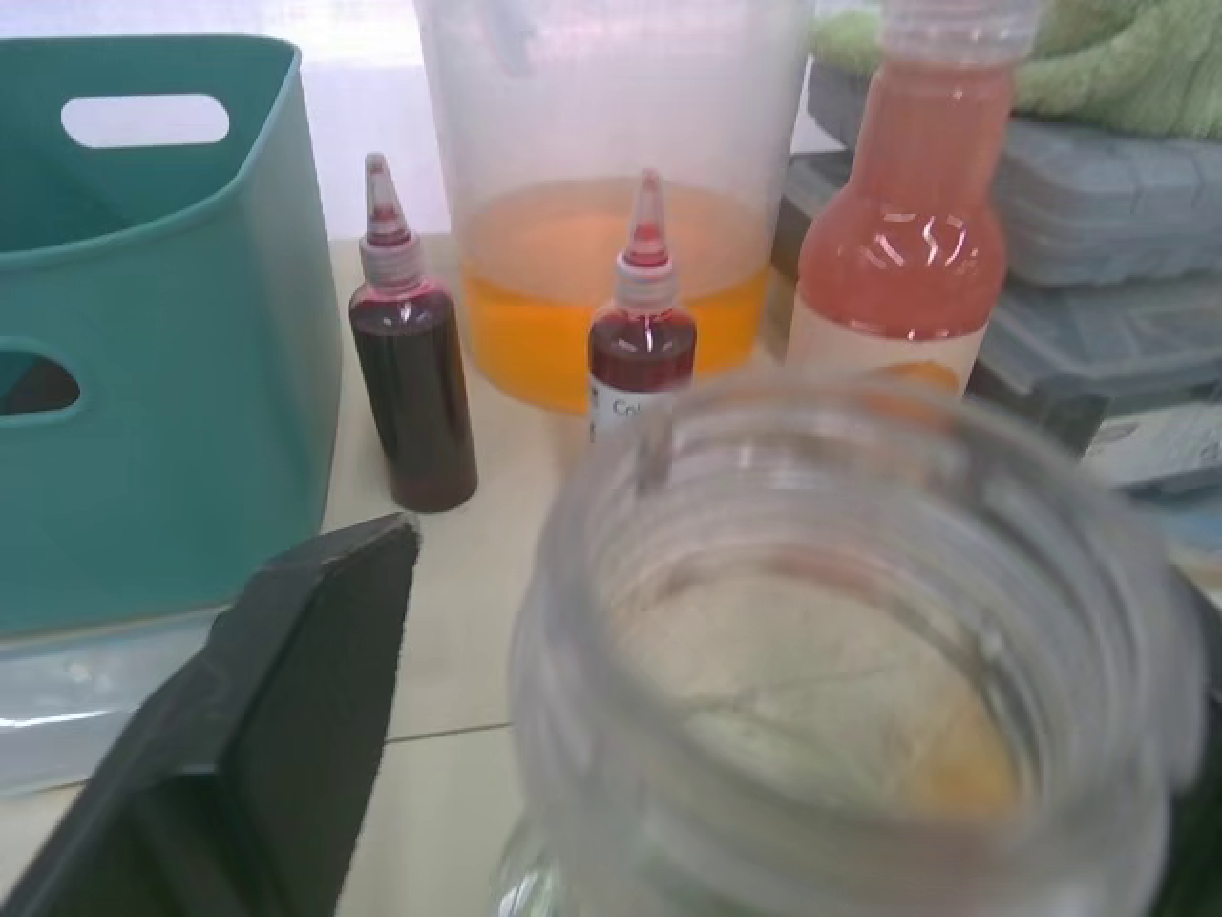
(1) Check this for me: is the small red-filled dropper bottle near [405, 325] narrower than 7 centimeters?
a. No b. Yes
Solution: b
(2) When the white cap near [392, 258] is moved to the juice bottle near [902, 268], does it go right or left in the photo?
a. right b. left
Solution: a
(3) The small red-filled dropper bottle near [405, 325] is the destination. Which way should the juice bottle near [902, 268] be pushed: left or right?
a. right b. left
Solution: b
